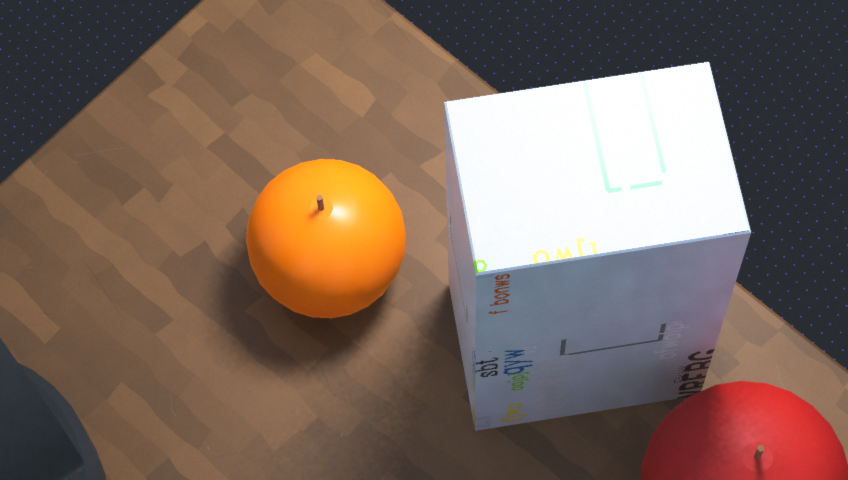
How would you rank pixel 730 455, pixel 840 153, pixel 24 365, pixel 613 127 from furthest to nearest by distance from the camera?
pixel 840 153 → pixel 24 365 → pixel 730 455 → pixel 613 127

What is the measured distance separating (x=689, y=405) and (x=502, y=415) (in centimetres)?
8.3

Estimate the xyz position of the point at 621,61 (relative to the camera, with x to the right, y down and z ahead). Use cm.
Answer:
(15.3, -13.8, 157.7)

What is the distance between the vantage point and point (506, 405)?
807mm

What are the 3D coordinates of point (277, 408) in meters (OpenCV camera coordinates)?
(-0.060, 0.069, 0.836)

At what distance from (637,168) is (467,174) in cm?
5.8

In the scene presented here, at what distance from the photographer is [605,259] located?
2.244ft

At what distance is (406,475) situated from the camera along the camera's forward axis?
82.4 cm

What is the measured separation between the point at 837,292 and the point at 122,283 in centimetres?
76.9

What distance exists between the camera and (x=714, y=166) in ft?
2.271

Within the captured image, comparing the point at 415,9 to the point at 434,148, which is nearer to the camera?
the point at 434,148

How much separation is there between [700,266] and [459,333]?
6.13 inches

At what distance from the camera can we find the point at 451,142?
2.294 feet

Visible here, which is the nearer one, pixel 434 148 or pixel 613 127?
pixel 613 127

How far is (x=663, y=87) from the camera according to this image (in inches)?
27.74

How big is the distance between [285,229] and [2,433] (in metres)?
0.162

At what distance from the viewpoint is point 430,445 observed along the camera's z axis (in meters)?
0.829

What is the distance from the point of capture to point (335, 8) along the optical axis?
0.911 meters

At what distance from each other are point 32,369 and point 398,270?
0.520 ft

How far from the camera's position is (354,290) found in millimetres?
812

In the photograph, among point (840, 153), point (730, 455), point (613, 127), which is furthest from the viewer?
point (840, 153)

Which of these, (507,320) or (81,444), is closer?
(507,320)

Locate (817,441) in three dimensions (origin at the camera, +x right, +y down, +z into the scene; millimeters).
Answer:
(146, 75, 756)
